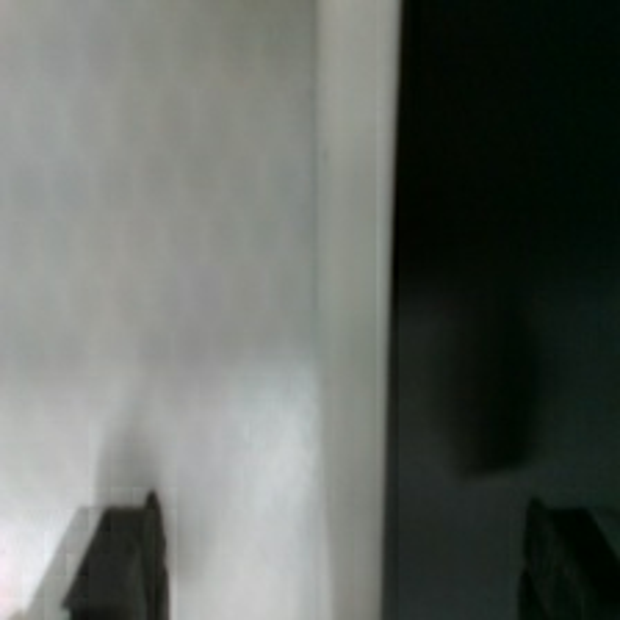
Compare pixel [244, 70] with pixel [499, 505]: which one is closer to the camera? Out of pixel [244, 70] and pixel [499, 505], closest to the camera is pixel [244, 70].
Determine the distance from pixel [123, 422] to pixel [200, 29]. The direct distance between pixel [123, 422] and pixel [200, 29] works out to 0.040 m.
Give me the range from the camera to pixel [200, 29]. The z-distance from the camera to pixel [200, 29] is 0.070 m.
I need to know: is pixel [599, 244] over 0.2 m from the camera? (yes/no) no
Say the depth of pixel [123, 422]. Looking through the camera, pixel [123, 422] is about 0.076 m away.
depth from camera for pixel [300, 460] Pixel [300, 460] has a depth from the camera of 0.088 m.
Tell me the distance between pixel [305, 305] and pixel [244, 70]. The segment joining pixel [305, 305] and pixel [244, 70] has a length of 0.026 m.
